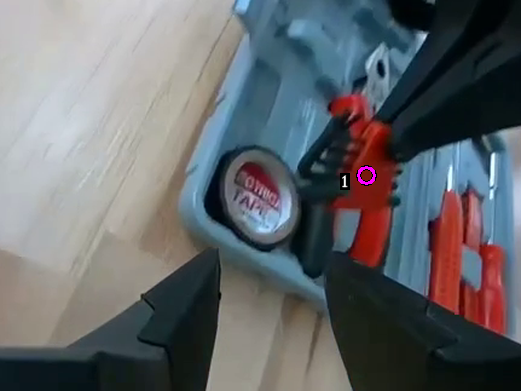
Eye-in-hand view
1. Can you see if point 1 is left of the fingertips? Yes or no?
No.
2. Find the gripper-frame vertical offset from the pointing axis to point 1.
In the wrist camera image, the vertical offset of point 1 from the gripper's pointing line is 1.3 cm up.
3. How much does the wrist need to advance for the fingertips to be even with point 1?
The forward offset of point 1 from the gripper's fingertips along the approach axis is 4.4 cm.
